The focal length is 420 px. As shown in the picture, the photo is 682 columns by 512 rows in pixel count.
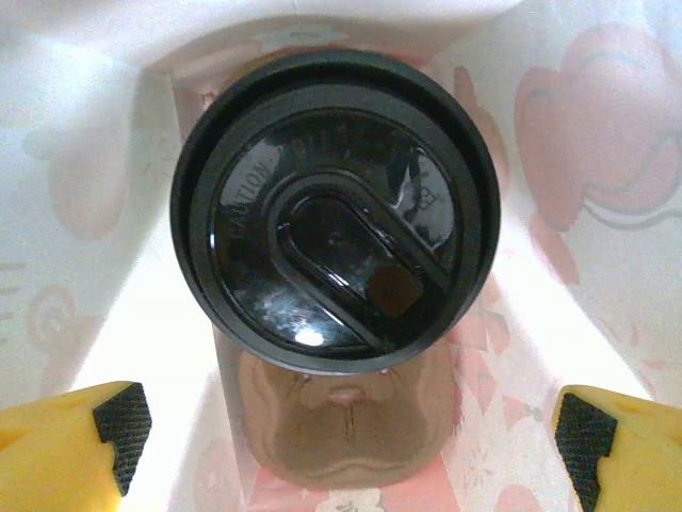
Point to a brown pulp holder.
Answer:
[341, 420]

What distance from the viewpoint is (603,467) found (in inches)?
3.00

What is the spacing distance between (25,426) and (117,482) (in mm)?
24

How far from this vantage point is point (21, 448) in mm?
64

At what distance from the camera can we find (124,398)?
3.40 inches

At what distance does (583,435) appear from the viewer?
8.2cm

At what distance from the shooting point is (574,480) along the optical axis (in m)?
0.086

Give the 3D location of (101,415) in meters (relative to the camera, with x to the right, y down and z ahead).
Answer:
(-0.046, 0.031, 0.079)

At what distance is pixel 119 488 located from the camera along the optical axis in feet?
0.280

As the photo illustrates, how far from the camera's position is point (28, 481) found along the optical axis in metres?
0.062

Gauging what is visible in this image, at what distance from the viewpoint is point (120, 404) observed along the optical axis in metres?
0.085

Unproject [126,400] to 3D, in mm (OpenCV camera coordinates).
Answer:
(-45, 31, 87)

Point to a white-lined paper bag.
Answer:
[597, 180]

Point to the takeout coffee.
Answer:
(336, 219)
